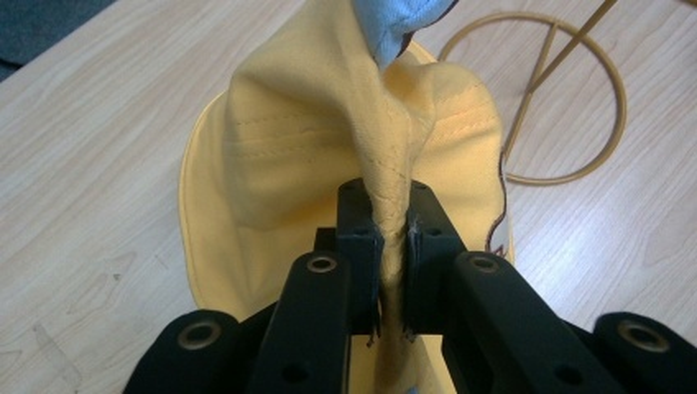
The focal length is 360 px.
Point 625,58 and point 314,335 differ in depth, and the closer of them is point 314,335.
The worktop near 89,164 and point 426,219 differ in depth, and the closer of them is point 426,219.
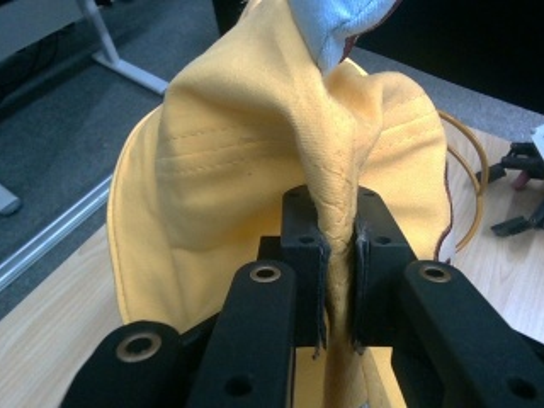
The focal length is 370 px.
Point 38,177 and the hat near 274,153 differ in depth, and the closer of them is the hat near 274,153.
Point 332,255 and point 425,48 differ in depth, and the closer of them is point 332,255.
